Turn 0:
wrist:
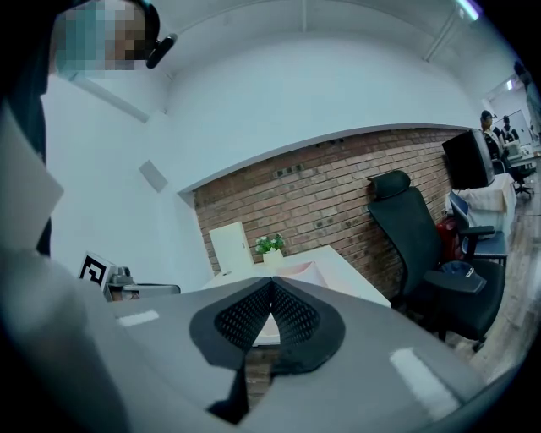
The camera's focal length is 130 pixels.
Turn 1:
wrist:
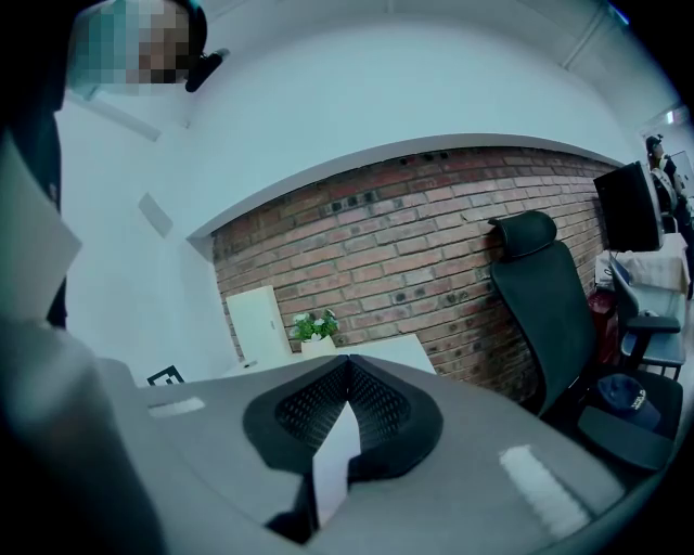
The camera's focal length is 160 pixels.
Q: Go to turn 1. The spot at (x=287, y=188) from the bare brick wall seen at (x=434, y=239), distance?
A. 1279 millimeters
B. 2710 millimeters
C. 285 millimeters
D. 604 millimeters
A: D. 604 millimeters
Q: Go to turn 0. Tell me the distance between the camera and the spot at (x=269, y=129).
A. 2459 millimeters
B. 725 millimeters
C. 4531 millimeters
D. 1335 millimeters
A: B. 725 millimeters
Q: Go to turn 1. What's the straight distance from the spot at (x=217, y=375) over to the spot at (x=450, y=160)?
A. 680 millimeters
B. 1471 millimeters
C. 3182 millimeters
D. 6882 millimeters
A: B. 1471 millimeters
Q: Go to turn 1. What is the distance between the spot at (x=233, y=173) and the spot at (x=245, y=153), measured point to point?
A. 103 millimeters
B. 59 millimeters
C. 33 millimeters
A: A. 103 millimeters
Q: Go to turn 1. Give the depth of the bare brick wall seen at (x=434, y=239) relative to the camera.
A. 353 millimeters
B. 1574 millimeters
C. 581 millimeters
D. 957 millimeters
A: C. 581 millimeters
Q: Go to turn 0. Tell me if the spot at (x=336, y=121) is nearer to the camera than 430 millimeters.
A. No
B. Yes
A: A. No
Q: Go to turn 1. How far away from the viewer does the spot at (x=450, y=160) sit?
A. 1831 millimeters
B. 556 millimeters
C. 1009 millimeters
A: B. 556 millimeters
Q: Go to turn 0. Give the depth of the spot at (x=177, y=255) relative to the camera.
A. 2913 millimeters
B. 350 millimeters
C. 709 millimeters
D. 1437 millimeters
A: C. 709 millimeters
